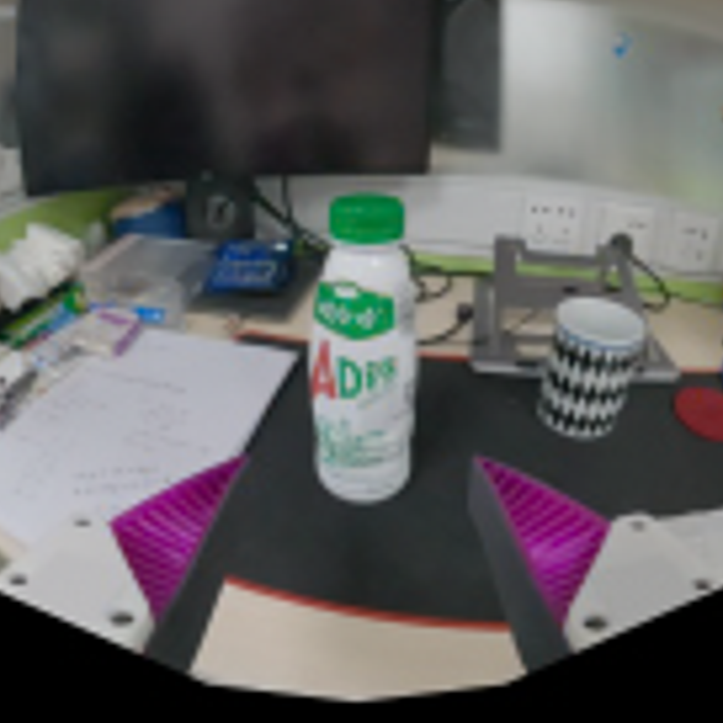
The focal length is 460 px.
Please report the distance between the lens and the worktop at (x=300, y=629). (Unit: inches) 8.9
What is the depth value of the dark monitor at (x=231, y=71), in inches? 17.7
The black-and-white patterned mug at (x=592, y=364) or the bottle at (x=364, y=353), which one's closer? bottle
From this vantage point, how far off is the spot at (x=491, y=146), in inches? 22.5
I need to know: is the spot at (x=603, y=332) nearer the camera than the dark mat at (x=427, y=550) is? No.
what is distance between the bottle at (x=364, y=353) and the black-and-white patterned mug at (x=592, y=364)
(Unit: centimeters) 19.0
